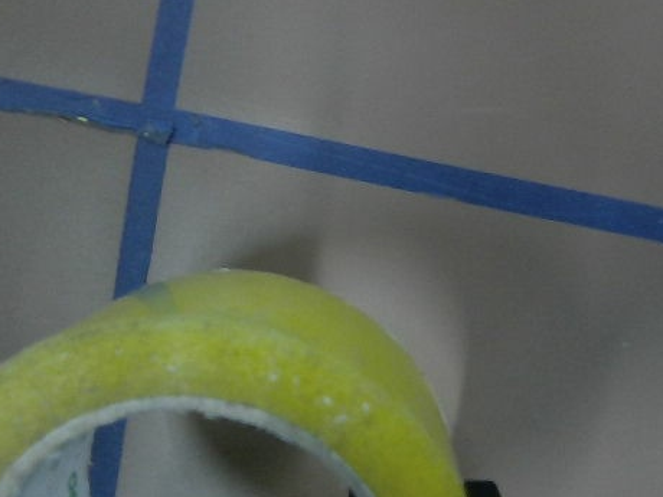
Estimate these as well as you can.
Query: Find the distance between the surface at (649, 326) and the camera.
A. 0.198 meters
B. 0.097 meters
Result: A. 0.198 meters
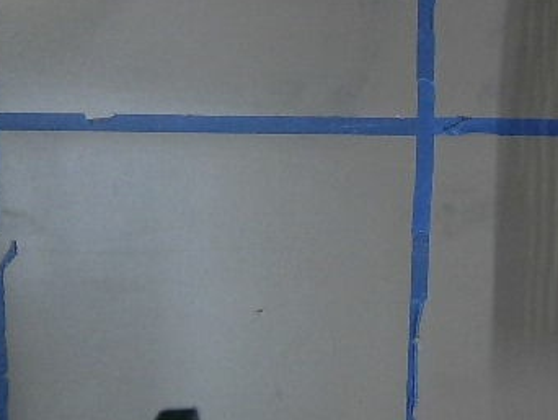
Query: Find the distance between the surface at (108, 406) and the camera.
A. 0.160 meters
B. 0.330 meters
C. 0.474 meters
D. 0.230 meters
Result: C. 0.474 meters
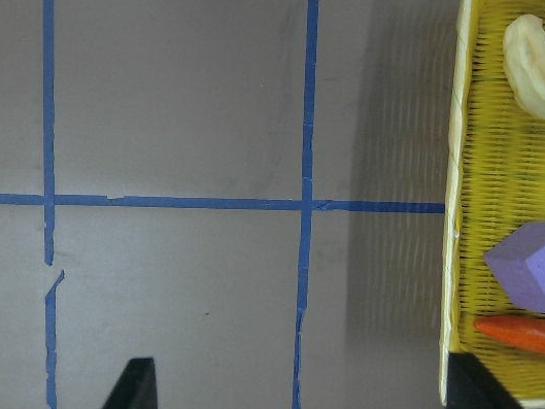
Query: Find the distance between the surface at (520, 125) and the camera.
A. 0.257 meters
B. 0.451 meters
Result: B. 0.451 meters
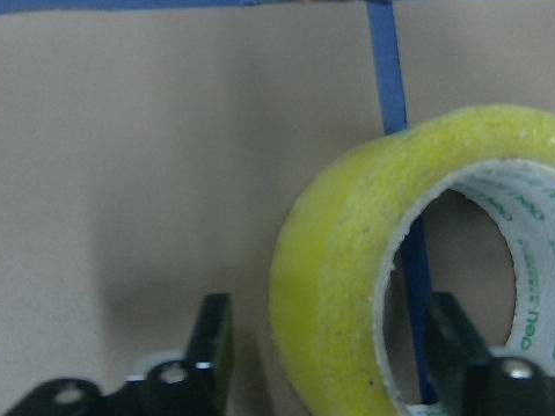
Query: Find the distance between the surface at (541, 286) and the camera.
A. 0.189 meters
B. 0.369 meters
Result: A. 0.189 meters
